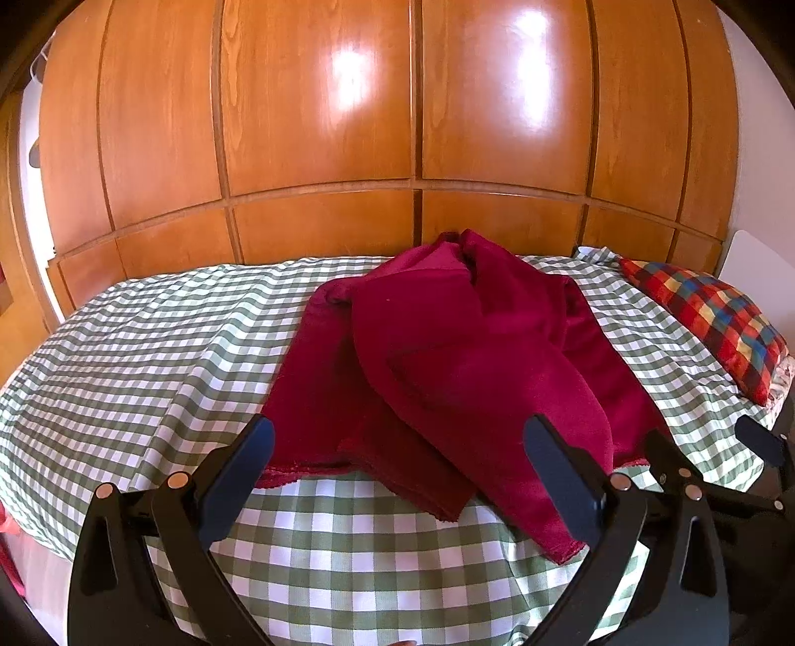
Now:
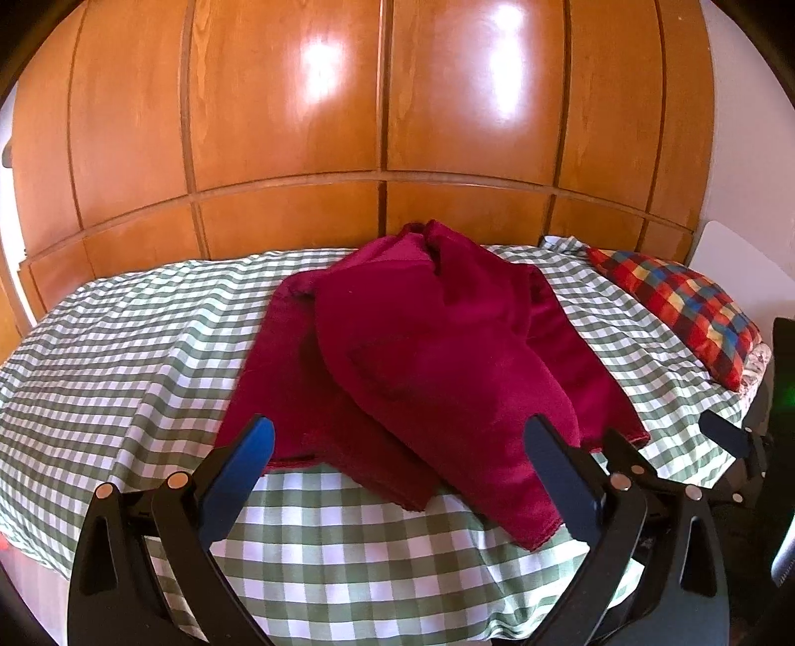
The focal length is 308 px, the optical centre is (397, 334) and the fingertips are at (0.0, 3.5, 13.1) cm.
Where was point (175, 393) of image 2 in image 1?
[207, 395]
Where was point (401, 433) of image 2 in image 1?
[437, 442]
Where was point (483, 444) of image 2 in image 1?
[518, 455]
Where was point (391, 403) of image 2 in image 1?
[428, 413]
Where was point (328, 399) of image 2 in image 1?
[365, 407]
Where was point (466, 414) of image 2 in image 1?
[502, 424]
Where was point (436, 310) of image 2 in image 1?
[472, 319]
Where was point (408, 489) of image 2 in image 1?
[442, 499]
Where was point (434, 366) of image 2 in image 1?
[471, 375]
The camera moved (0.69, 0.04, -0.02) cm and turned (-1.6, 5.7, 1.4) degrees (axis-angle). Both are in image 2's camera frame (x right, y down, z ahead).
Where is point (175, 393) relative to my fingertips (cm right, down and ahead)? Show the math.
Match in image 1: (207, 395)
Lens distortion: too large to triangulate
Depth: about 25.8 cm
Right of the camera: about -23.4 cm
Down from the camera: about 6.2 cm
From the fingertips = (right, down, depth) - fingertips = (-23.4, 6.2, 25.8) - (0.0, 3.5, 13.1) = (-23.4, 2.7, 12.7) cm
Is that point where the fingertips would close? no
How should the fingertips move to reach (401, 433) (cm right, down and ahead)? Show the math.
Match in image 1: (437, 442)
Lens distortion: small
Corrected for the turn = (437, 442) rotated by (1.6, -5.7, -1.4) degrees = (408, 431)
Parallax in x = 408 - 401 = 7 px, too small to triangulate
Depth: about 19.9 cm
Right of the camera: about 0.3 cm
Down from the camera: about 6.6 cm
From the fingertips = (right, down, depth) - fingertips = (0.3, 6.6, 19.9) - (0.0, 3.5, 13.1) = (0.3, 3.1, 6.8) cm
Is that point where the fingertips would close? no
